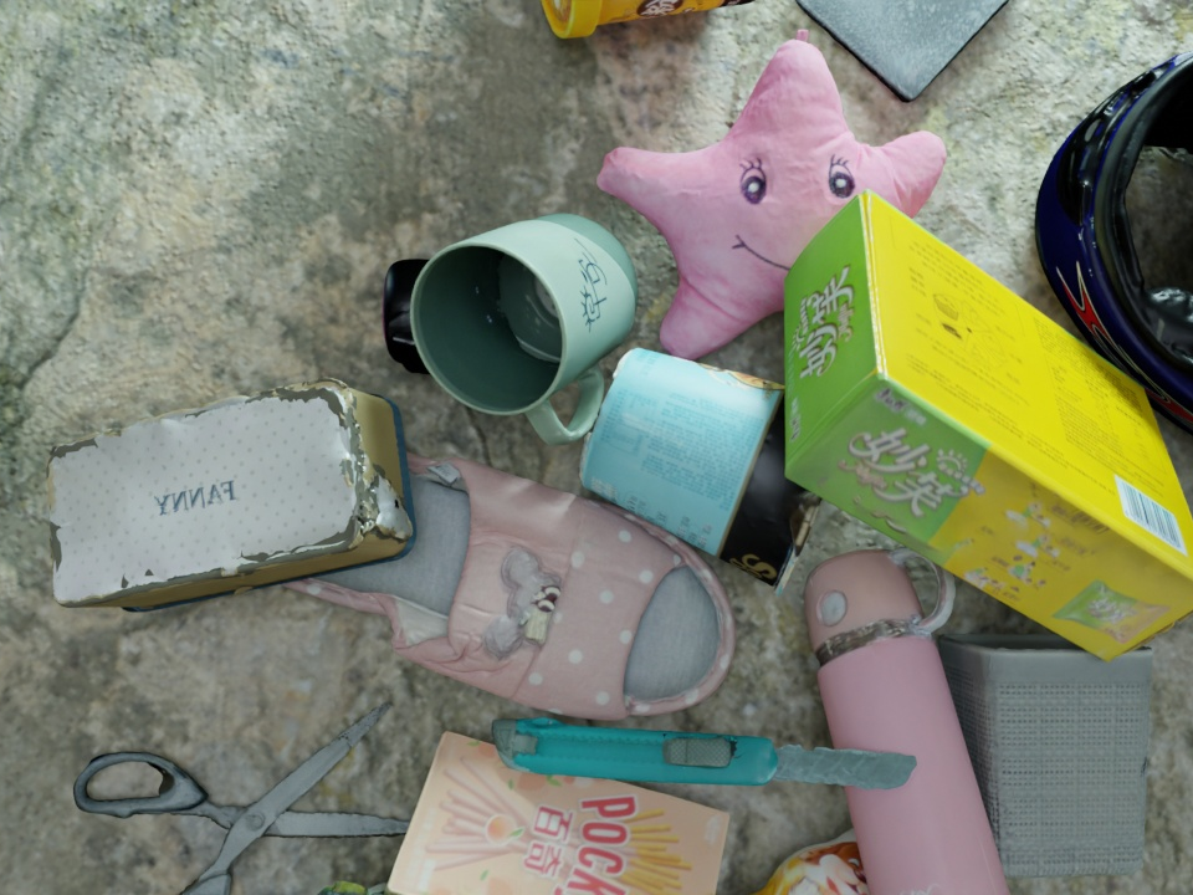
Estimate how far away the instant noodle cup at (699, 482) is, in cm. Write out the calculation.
Edges: (604, 396), (818, 504)
True size ≈ 12.5 cm
Size in the image = sqrt((818 - 604)^2 + (504 - 396)^2) = 240 px
Focal length ≈ 1140 px
Distance = focal length * true size / size in the image = 1140 * 12.5 / 240 = 59.4 cm
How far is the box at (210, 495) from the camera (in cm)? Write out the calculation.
Edges: (51, 530), (406, 460)
True size ≈ 17.6 cm
Size in the image = sqrt((406 - 51)^2 + (530 - 460)^2) = 362 px
Distance = focal length * true size / size in the image = 1140 * 17.6 / 362 = 55.4 cm
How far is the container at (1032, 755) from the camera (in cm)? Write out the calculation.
Edges: (1044, 635), (1044, 877)
True size ≈ 12.7 cm
Size in the image = 877 - 635 = 242 px
Distance = focal length * true size / size in the image = 1140 * 12.7 / 242 = 59.8 cm
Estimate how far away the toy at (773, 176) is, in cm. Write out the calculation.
Edges: (660, 334), (947, 151)
True size ≈ 18.6 cm
Size in the image = sqrt((947 - 660)^2 + (334 - 151)^2) = 340 px
Distance = focal length * true size / size in the image = 1140 * 18.6 / 340 = 62.4 cm
